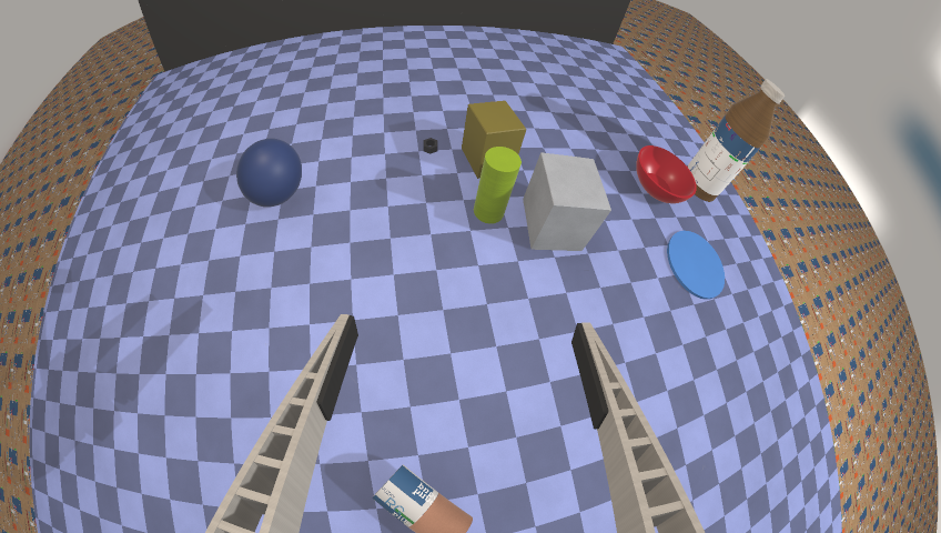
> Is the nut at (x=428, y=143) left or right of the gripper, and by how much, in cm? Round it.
About 5 centimeters to the left.
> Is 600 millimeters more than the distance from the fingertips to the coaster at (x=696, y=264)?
yes
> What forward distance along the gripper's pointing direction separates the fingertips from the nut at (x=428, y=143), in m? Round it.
0.30 meters from the fingertips.
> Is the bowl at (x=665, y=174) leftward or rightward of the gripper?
My answer: right.
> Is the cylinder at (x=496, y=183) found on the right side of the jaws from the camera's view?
yes
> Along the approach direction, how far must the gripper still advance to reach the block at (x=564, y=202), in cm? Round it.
17 centimeters.
